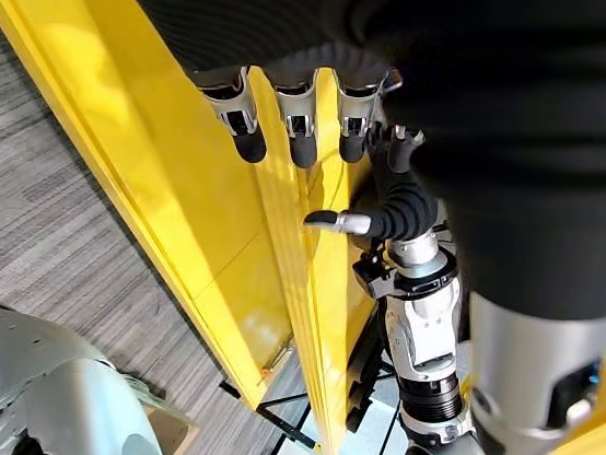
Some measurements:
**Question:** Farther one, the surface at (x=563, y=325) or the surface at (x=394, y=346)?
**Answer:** From the camera's viewpoint, the farther of the surface at (x=563, y=325) and the surface at (x=394, y=346) is the surface at (x=394, y=346).

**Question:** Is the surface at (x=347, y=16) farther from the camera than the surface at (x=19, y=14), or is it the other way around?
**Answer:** Of the pair the surface at (x=347, y=16) and the surface at (x=19, y=14), the one farther out is the surface at (x=19, y=14).

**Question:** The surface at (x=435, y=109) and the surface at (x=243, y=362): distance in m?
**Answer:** The estimated distance from the surface at (x=243, y=362) to the surface at (x=435, y=109) is 1.361m.

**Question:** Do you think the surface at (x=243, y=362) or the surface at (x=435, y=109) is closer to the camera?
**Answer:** When the surface at (x=243, y=362) and the surface at (x=435, y=109) are compared by distance to the camera, the closer is the surface at (x=435, y=109).

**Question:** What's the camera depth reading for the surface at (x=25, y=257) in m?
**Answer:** The depth of the surface at (x=25, y=257) is 0.728m.

